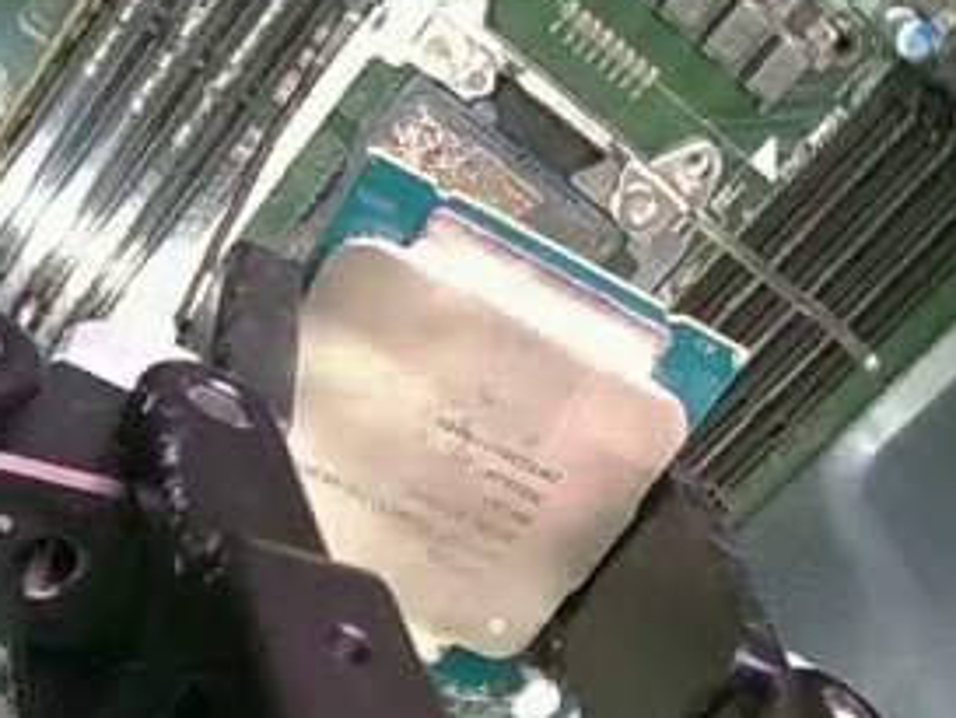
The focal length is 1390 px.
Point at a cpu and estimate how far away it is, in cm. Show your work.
Position in the image: (481, 450)
Opposite edges: (298, 327), (631, 520)
Apparent size = √((631 − 298)² + (520 − 327)²) = 385 px
Real size ≈ 4.1 cm
Distance = focal length × real size / apparent size = 1390 × 4.1 / 385 = 14.8 cm
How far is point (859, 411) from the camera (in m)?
0.289
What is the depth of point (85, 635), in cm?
10.7
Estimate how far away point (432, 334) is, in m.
0.140
